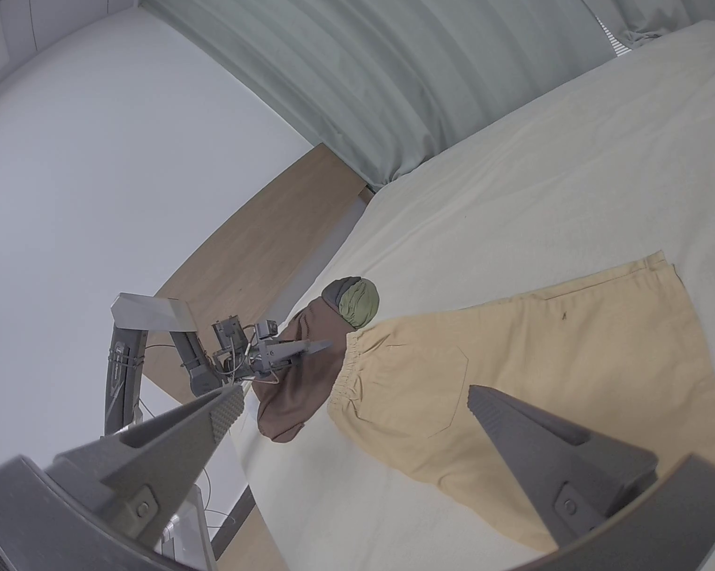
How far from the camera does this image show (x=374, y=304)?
57.5 centimetres

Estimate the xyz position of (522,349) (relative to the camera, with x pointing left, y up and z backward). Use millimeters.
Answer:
(-178, -71, -230)

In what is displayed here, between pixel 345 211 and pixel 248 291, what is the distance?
2.278 feet

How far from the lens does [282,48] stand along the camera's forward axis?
91.8 cm

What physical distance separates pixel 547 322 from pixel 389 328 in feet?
0.747

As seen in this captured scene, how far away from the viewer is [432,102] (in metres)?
0.942

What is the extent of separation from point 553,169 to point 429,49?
0.833m

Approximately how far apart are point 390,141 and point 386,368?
1220 mm

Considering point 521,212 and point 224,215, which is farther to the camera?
point 224,215

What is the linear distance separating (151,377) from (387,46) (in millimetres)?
1707

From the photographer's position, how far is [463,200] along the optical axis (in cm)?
58.8

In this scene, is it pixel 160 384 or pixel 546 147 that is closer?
pixel 546 147

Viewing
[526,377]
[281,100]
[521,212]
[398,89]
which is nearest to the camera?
[526,377]

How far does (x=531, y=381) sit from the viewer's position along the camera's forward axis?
0.212 m

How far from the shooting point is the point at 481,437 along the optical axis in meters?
0.207

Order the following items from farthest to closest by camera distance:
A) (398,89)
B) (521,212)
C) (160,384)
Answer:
1. (398,89)
2. (160,384)
3. (521,212)

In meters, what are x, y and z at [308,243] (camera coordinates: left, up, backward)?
(0.246, 0.210, -1.187)

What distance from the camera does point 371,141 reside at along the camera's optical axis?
4.029 ft

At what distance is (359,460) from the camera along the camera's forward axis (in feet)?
1.030

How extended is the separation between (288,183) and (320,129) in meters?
0.427

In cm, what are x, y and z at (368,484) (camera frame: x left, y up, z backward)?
(-1.5, -26.6, -27.3)

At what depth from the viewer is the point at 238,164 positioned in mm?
1088

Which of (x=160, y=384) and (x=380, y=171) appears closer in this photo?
(x=160, y=384)
